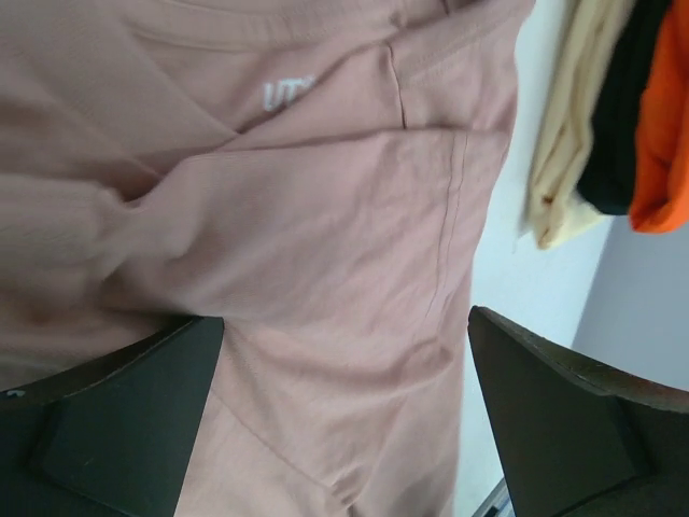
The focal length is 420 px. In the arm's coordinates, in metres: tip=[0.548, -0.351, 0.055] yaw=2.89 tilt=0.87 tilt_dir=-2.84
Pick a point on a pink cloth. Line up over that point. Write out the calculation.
Pink cloth: pixel (278, 169)
Going straight down, the gripper lands at: (304, 301)
Gap right in the picture: about -0.005 m
Gap up in the picture: about 0.051 m
Picture right, in the arm's axes = (cos(yaw), sin(yaw)) = (cos(2.89), sin(2.89)) = (-0.969, 0.249)
Picture up, in the arm's axes = (-sin(yaw), cos(yaw)) = (-0.249, -0.969)
Move = gap right * picture right + gap up * picture up = -0.005 * (-0.969, 0.249) + 0.051 * (-0.249, -0.969) = (-0.008, -0.051) m
New position = tip + move = (0.548, -0.351) + (-0.008, -0.051) = (0.540, -0.402) m
Distance to move = sqrt((-0.008)^2 + (-0.051)^2) = 0.052 m
Lined up before moving (within 0.02 m)? 0.052 >= 0.02, so no
